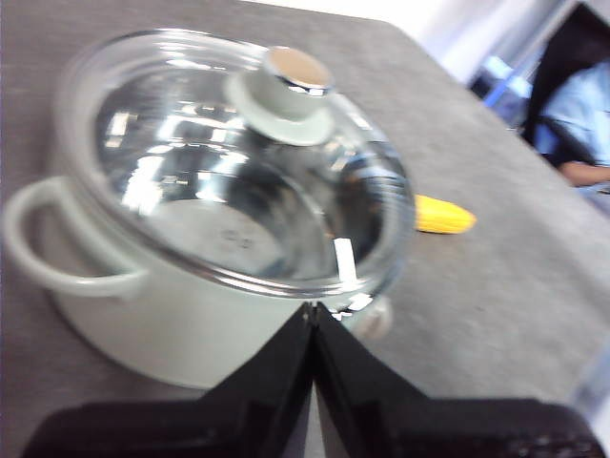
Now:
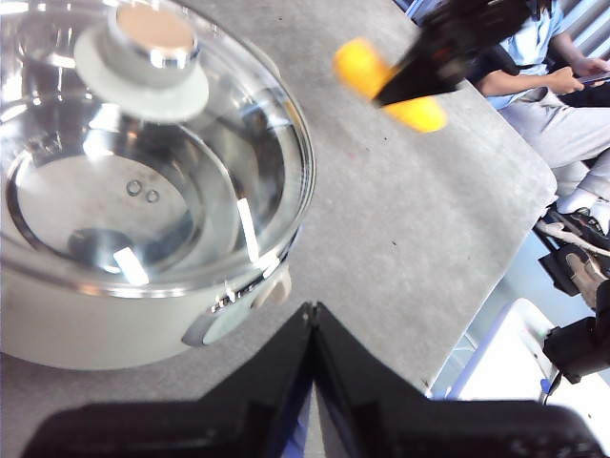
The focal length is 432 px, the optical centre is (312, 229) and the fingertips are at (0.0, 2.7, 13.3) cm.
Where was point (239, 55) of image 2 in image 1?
[348, 113]
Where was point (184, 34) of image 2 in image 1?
[319, 76]
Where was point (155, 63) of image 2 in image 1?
[295, 93]
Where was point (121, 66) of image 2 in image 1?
[265, 96]
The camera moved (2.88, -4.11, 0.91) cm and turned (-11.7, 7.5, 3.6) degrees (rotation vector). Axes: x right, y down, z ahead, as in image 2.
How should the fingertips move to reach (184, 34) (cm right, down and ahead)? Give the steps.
Same point in image 1: (319, 76)
Lens distortion: small
Without the rotation = (319, 76) rotated by (11.7, -7.5, -3.6) degrees = (246, -33)
Shift in y = -33 - 34 = -67 px
Pixels from centre = -33 - 229 = -262 px
Depth = (focal length × move down - pixels from centre × move ahead) / shift = (432 × (-4.11) - (-262) × 0.91) / (-67) = (-1775.52 - (-238.42)) / (-67) = -1537.1 / (-67) = 22.9 cm
Right of the camera = (x - centre x) × depth / focal length = (184 - 312) × 22.9 / 432 = -6.8 cm
Down from the camera = (y - centre y) × depth / focal length = (34 - 229) × 22.9 / 432 = -10.3 cm
From the fingertips = (right, down, depth) - fingertips = (-6.8, -10.3, 22.9) - (0.0, 2.7, 13.3) = (-6.8, -13.0, 9.6) cm
Would closing now pinch that exact spot? no
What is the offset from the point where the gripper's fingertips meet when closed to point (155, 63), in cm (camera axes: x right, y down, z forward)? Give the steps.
Same point in image 1: (295, 93)
Lens distortion: small
Without the rotation = (295, 93) rotated by (11.7, -7.5, -3.6) degrees = (221, -12)
Shift in y = -12 - 63 = -75 px
Pixels from centre = -12 - 229 = -241 px
Depth = (focal length × move down - pixels from centre × move ahead) / shift = (432 × (-4.11) - (-241) × 0.91) / (-75) = (-1775.52 - (-219.31)) / (-75) = -1556.21 / (-75) = 20.7 cm
Right of the camera = (x - centre x) × depth / focal length = (155 - 312) × 20.7 / 432 = -7.5 cm
Down from the camera = (y - centre y) × depth / focal length = (63 - 229) × 20.7 / 432 = -8.0 cm
From the fingertips = (right, down, depth) - fingertips = (-7.5, -8.0, 20.7) - (0.0, 2.7, 13.3) = (-7.5, -10.7, 7.4) cm
Would closing now pinch that exact spot? no
